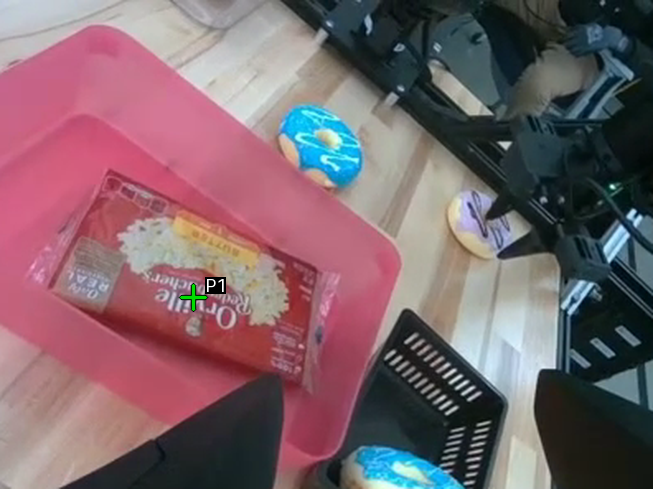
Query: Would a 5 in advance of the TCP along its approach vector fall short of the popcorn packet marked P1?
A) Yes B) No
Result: A)
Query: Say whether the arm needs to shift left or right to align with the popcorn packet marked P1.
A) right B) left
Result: B)
